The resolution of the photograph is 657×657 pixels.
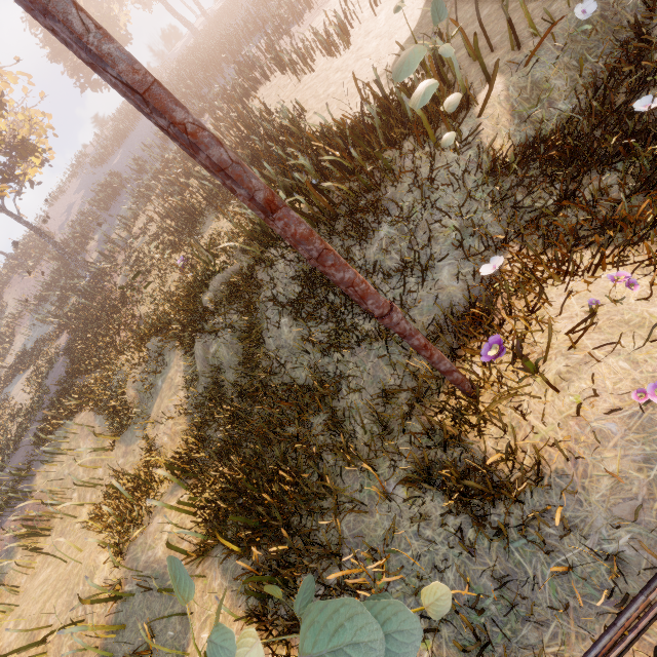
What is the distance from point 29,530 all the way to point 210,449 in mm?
8997

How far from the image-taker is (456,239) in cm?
474

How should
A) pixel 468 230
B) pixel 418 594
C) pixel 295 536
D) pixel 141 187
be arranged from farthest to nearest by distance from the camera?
pixel 141 187 → pixel 468 230 → pixel 295 536 → pixel 418 594

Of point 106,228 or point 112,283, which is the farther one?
point 106,228

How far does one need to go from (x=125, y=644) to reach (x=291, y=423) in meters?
4.79

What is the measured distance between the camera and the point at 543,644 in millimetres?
2553

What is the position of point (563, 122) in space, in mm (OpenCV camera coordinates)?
(3224, -2829, 4516)

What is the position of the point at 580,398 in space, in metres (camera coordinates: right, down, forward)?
(2.21, 0.62, 2.88)

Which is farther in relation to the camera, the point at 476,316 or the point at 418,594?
the point at 476,316

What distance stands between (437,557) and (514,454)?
52.4 inches

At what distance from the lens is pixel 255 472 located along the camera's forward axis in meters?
5.84

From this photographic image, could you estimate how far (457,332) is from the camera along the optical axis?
443cm

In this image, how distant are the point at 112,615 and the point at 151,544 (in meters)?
1.27

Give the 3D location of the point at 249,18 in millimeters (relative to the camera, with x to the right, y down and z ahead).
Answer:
(-7624, -30047, 31891)

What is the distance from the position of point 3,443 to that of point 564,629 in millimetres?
23727

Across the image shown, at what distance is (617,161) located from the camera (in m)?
4.08

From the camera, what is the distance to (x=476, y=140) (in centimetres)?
472

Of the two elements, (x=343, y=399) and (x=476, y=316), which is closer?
(x=476, y=316)

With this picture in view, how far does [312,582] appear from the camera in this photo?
2.06 m

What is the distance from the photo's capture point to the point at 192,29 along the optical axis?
147ft

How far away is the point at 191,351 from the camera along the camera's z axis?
9117mm

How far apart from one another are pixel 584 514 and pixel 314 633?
240 cm

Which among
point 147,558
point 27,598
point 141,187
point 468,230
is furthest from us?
point 141,187
